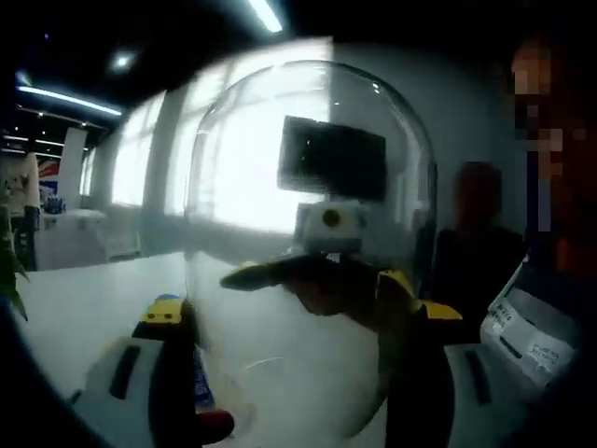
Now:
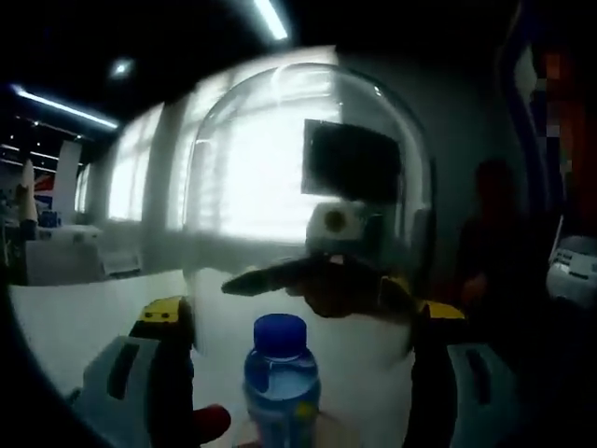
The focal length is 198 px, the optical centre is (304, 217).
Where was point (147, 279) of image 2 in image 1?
[142, 260]
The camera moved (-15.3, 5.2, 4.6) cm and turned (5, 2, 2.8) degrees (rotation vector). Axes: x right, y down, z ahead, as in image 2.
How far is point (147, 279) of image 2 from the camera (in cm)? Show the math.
Match in image 1: (142, 260)
Lens distortion: too large to triangulate
Estimated depth ≈ 68.5 cm
